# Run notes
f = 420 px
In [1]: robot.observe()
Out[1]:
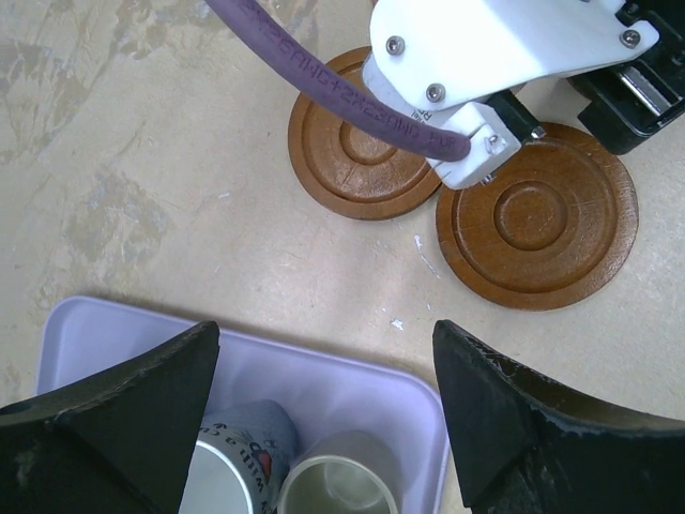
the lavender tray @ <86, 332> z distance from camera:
32.0 centimetres.
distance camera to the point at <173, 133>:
30.6 centimetres.
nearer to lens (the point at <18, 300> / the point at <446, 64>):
The point at <446, 64>.
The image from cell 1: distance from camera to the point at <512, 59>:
10.9 centimetres.
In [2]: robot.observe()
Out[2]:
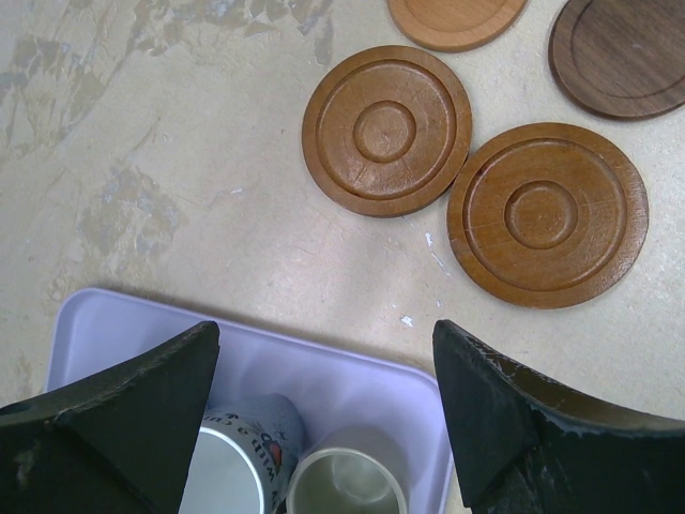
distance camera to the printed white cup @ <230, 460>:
20.2 centimetres.
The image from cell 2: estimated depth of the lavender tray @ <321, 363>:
27.9 centimetres.
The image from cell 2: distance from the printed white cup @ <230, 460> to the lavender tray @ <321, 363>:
9.2 centimetres.
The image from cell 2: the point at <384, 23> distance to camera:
27.6 centimetres.
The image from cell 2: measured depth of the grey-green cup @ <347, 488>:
26.7 centimetres.
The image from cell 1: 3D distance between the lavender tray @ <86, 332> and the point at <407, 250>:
25.5 centimetres.
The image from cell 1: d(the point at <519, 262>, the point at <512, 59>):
15.5 centimetres.
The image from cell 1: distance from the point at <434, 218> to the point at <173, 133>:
20.0 centimetres.
